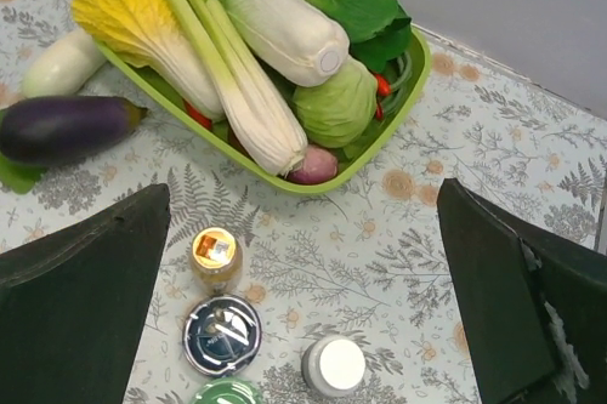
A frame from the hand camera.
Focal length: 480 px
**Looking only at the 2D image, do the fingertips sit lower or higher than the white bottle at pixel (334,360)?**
Higher

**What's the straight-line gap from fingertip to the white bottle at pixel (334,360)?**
About 29.7 cm

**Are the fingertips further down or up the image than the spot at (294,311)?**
Up

